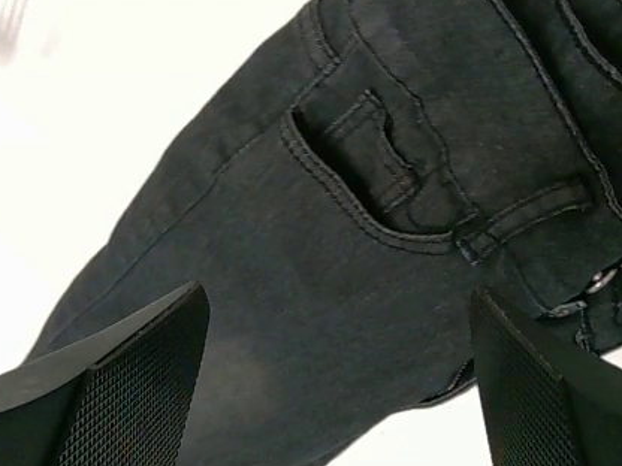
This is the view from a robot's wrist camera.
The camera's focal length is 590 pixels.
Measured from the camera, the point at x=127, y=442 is 4 in away.
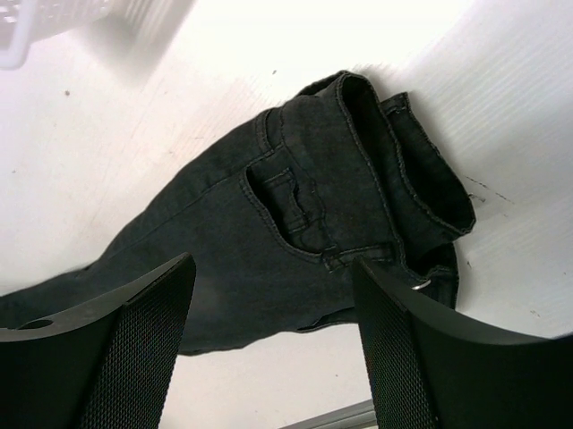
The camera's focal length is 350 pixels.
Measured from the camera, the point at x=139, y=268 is 16 in away.
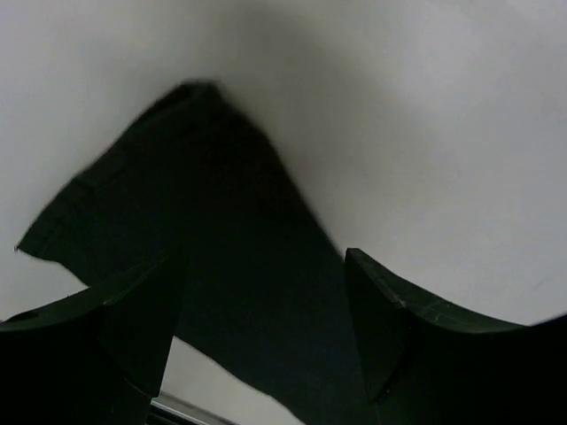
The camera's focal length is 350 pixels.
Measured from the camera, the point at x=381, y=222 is 8 in away.
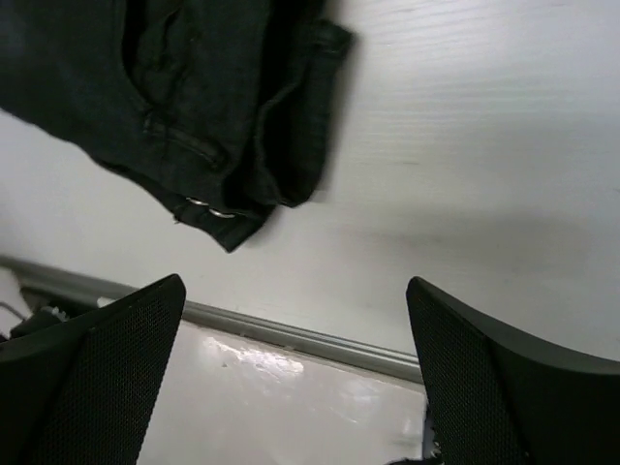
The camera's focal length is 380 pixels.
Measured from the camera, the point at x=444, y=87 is 8 in away.
